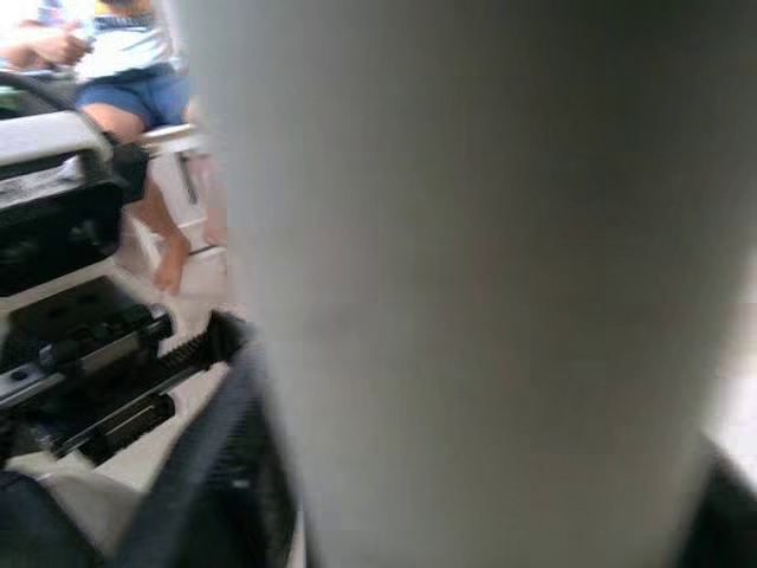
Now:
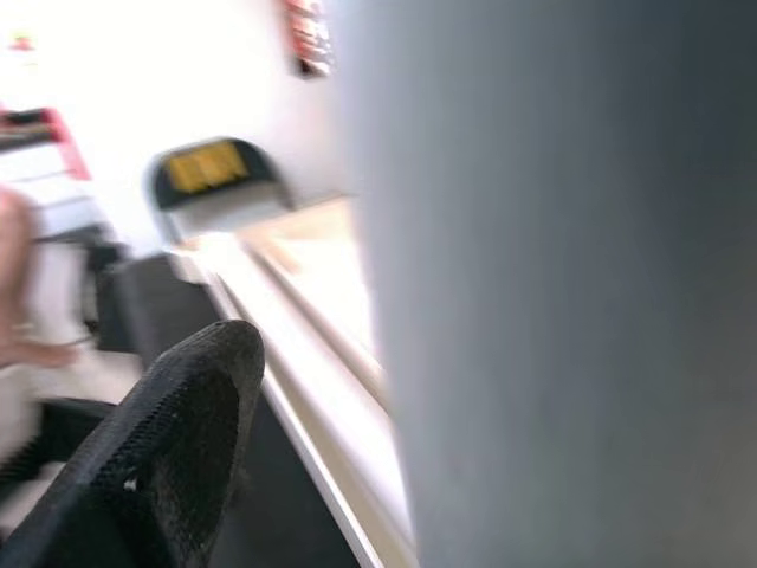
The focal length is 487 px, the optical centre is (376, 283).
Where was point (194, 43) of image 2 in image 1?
out of view
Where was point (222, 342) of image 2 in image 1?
on the gripper
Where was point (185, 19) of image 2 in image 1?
out of view
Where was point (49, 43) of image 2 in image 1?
out of view
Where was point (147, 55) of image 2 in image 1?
out of view
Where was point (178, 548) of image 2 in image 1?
on the gripper
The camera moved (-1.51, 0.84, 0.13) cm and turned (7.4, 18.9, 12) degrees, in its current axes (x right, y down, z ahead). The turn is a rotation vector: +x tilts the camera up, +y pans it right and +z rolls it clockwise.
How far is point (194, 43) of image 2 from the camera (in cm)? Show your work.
In image 1: out of view, so can't triangulate
Depth by eye ~ 80.0 cm
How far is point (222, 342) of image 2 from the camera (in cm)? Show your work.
In image 1: it moves with the camera, so can't triangulate
Depth by eye ~ 8.6 cm
